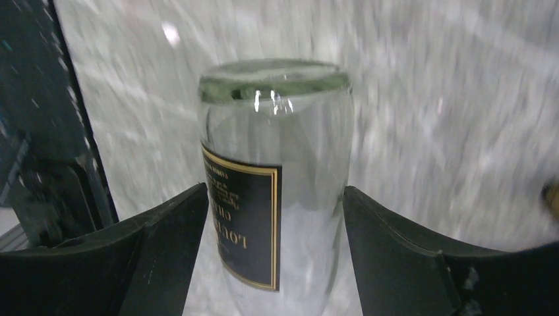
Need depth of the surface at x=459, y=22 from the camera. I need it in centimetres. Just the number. 17
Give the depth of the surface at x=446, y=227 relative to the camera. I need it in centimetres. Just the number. 23
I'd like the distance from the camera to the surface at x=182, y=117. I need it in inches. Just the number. 8
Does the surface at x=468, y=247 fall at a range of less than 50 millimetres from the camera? No.
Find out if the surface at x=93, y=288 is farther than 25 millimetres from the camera Yes.
